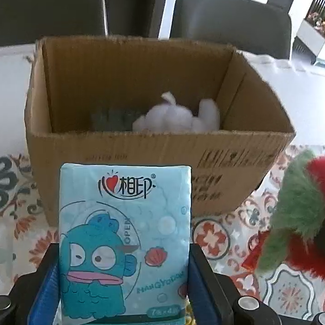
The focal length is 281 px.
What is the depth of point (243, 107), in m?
0.307
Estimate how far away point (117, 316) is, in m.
0.100
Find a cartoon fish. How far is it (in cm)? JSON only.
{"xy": [94, 272], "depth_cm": 10.1}
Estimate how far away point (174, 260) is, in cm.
10.4
